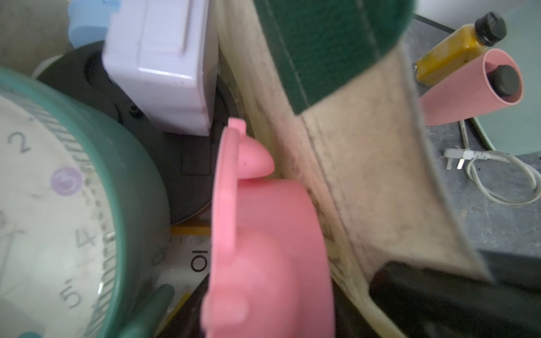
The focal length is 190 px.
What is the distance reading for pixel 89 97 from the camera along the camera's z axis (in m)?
0.113

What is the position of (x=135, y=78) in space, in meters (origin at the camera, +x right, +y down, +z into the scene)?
(-0.049, -0.032, 0.069)

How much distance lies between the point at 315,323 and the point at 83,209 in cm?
8.9

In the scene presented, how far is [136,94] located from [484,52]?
0.450 m

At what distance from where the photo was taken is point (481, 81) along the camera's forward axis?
25.2 centimetres

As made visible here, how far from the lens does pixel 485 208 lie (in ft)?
1.187

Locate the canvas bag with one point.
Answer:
(365, 175)

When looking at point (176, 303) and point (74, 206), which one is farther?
point (176, 303)

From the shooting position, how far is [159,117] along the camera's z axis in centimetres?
10.2

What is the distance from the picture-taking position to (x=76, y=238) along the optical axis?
0.225 feet

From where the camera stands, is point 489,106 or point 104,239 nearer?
point 104,239

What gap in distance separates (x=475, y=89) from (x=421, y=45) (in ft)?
0.609

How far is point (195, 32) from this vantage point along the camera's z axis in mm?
71

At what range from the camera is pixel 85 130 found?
0.070m

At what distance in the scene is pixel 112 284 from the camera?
6.8 cm

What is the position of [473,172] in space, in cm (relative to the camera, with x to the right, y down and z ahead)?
(38.4, 0.3, 35.3)

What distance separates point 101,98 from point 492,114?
0.557 m

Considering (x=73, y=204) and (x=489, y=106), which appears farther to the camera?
(x=489, y=106)
